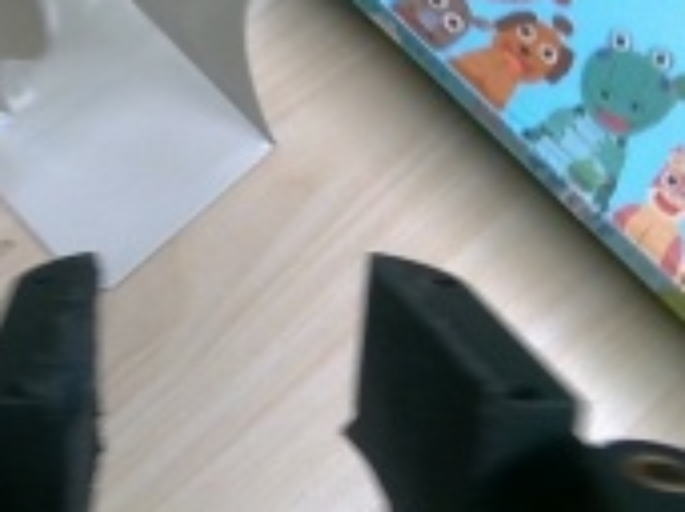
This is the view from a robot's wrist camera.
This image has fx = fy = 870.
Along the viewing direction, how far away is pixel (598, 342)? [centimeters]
about 32.2 centimeters
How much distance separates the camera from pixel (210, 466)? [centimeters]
about 27.7 centimeters
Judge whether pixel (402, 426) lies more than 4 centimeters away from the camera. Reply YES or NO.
YES
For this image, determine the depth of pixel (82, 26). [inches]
about 11.9 inches
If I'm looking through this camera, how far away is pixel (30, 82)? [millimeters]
about 292 millimeters
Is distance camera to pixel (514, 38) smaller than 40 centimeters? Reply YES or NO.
YES
